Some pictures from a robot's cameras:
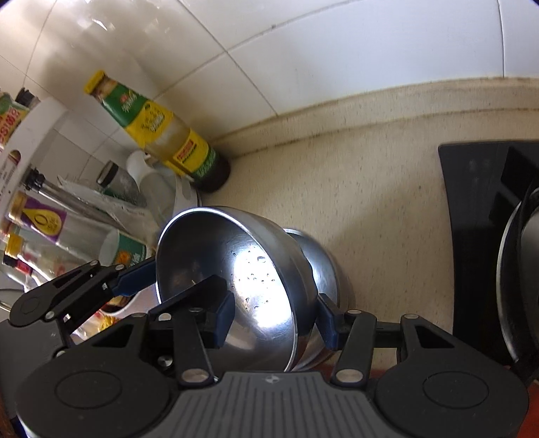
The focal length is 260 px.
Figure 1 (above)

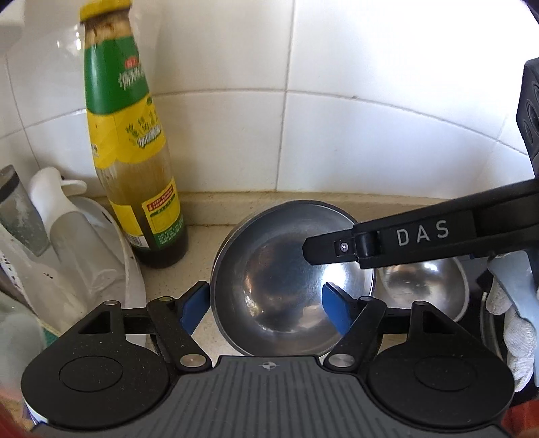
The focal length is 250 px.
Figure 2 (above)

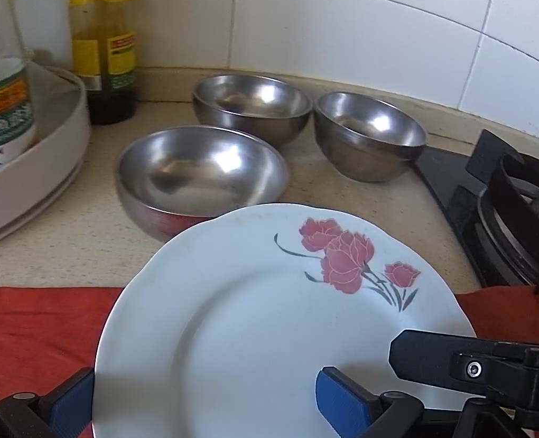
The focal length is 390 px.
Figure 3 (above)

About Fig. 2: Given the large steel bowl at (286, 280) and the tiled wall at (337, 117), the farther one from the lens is the tiled wall.
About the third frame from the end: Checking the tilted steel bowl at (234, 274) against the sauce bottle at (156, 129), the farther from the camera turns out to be the sauce bottle.
